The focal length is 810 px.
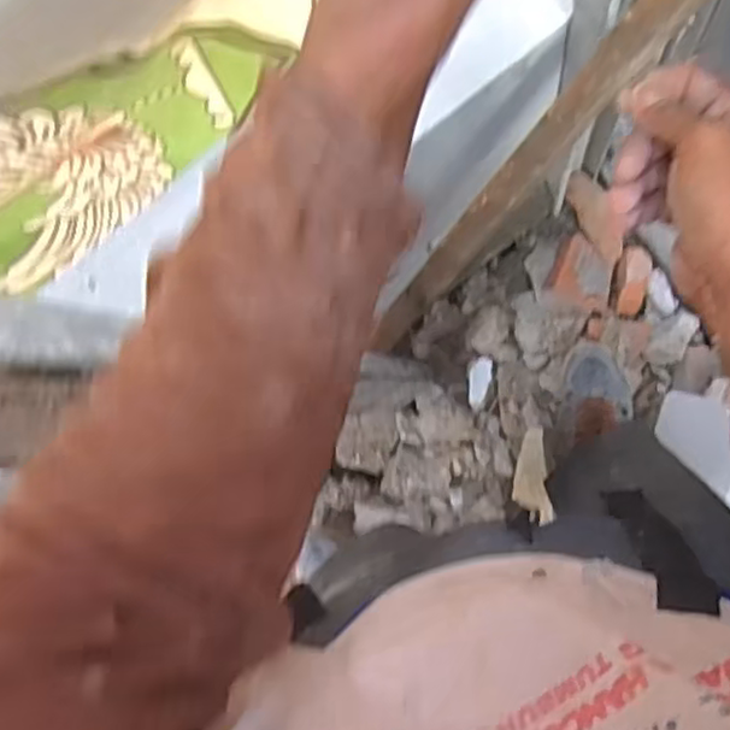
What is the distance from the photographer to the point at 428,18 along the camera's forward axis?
0.790 feet

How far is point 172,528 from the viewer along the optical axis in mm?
262

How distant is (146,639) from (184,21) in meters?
0.551

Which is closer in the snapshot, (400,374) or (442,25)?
(442,25)

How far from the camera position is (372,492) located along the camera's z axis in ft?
4.820

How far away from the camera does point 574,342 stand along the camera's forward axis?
4.474 feet

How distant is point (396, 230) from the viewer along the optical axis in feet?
0.904

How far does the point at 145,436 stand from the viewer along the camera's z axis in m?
0.267

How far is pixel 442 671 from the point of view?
1.164 ft

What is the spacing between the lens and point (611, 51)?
59.8cm

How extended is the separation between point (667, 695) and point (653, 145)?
267 millimetres

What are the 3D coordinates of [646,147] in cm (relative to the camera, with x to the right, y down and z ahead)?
(14.7, -11.4, 40.1)

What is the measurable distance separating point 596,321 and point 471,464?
33.5 centimetres

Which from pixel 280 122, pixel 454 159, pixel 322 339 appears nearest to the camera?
pixel 280 122

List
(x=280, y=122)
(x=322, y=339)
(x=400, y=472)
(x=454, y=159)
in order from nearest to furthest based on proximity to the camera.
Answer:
1. (x=280, y=122)
2. (x=322, y=339)
3. (x=454, y=159)
4. (x=400, y=472)

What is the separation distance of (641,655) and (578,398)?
39.82 inches

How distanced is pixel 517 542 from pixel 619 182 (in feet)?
0.760

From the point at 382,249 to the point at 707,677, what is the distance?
0.219 meters

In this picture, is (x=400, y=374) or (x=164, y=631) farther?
(x=400, y=374)

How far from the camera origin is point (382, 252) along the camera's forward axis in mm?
276

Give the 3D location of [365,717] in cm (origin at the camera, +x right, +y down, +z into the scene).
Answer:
(0.2, 15.2, 35.9)

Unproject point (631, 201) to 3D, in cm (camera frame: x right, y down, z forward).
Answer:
(13.9, -8.5, 40.2)
